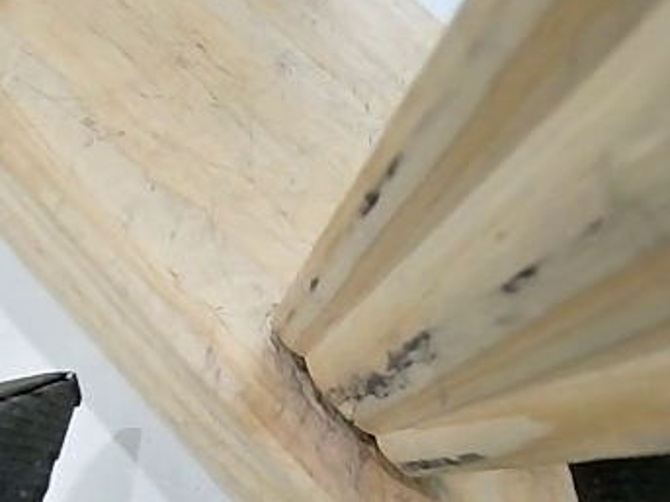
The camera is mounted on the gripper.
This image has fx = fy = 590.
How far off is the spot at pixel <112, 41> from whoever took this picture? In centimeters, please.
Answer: 13.7 cm
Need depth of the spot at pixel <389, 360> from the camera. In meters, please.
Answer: 0.081 m
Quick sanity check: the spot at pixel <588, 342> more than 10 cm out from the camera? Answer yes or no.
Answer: no
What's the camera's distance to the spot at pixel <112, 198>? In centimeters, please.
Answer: 12.1 cm
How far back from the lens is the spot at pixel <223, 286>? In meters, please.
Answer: 0.108 m
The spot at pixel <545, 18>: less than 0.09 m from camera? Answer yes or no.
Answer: yes
